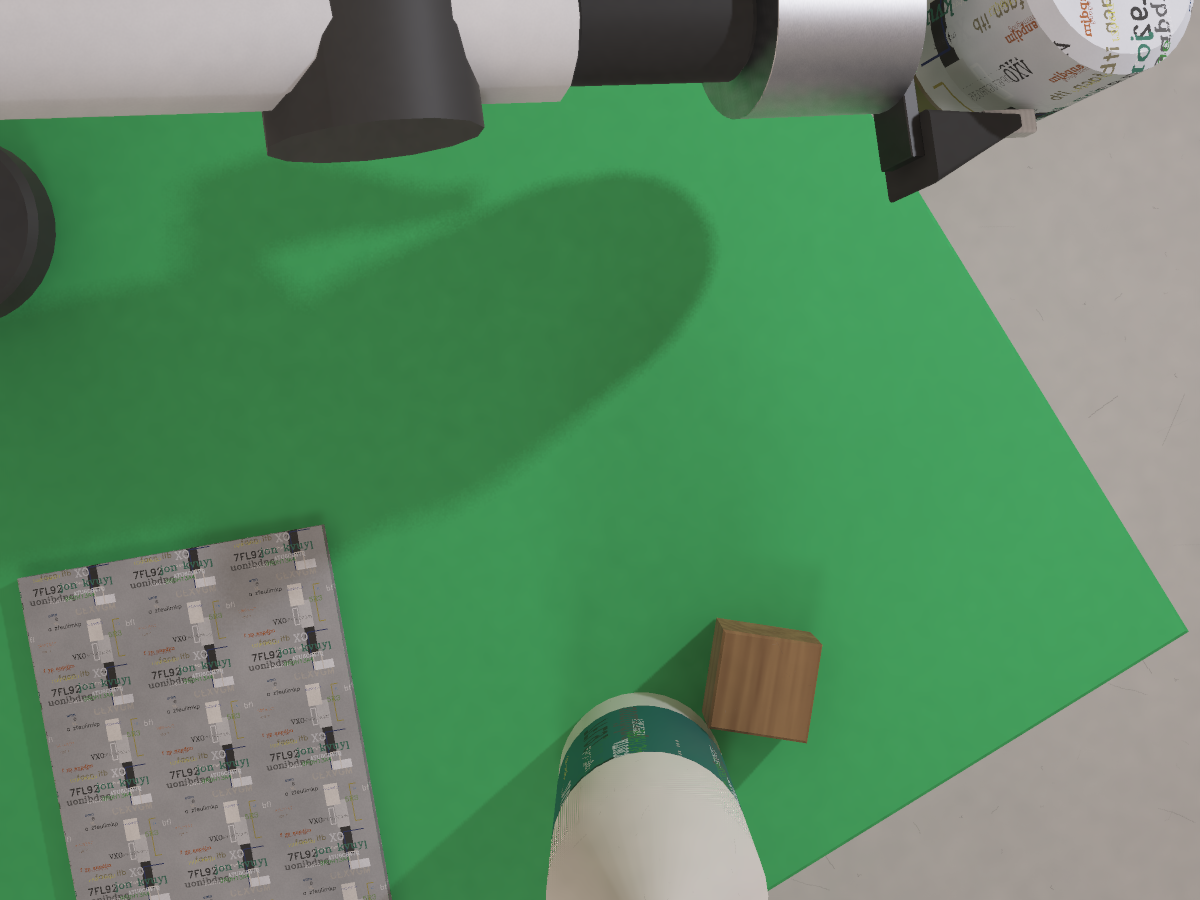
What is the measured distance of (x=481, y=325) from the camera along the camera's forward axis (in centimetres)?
88.4

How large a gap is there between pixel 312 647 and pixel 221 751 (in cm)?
7.3

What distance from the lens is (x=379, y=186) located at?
2.894 feet

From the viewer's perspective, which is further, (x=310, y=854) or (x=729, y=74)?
(x=310, y=854)

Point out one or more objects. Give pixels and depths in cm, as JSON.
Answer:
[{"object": "block", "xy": [761, 680], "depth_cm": 83.8}]

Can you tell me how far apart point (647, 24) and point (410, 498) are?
1.197ft

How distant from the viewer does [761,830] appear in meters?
0.890

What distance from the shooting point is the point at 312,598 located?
34.55 inches

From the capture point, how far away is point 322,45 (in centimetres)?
53.8

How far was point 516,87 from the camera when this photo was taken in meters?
0.581

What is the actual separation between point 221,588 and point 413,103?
407 mm

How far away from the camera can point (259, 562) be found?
87.7 centimetres

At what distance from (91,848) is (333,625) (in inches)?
6.87

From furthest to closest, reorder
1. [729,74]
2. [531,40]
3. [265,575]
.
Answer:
1. [265,575]
2. [729,74]
3. [531,40]

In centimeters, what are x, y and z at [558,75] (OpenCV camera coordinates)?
(-1.5, -13.1, 58.3)

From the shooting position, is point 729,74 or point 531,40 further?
point 729,74

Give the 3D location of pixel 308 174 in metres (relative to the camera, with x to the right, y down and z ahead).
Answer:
(-0.154, -0.146, 0.882)

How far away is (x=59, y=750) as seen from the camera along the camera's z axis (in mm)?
879
